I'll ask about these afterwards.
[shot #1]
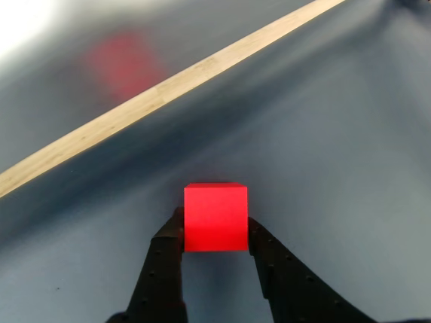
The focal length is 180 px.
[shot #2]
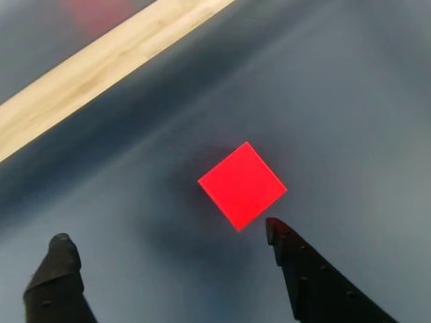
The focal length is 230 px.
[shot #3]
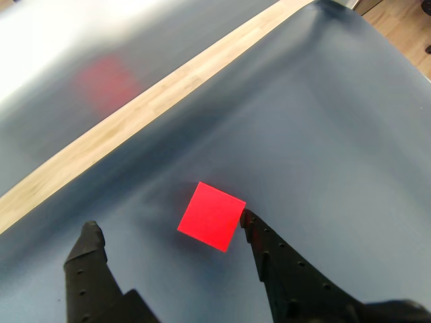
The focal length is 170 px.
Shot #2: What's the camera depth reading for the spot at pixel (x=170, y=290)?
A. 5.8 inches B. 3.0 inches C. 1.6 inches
A

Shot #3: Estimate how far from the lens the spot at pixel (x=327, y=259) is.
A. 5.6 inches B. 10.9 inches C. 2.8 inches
A

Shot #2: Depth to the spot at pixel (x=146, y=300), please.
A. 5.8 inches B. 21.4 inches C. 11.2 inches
A

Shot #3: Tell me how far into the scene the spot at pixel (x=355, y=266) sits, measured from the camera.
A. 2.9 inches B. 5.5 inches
B

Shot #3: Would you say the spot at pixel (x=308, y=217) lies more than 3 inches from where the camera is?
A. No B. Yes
B

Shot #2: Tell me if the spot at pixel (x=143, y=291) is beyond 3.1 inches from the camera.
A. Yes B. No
A

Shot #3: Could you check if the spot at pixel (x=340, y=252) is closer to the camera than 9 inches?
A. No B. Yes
B

